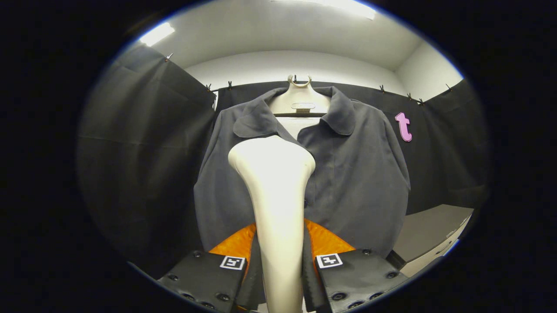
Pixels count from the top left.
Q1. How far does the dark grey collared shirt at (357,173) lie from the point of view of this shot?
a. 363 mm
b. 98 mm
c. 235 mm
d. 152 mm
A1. c

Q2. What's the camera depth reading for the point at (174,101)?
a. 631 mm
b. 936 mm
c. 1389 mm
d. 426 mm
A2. a

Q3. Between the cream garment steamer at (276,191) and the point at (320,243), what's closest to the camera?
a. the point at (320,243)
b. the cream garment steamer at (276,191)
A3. a

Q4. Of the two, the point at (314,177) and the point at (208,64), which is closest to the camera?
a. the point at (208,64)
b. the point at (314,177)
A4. b

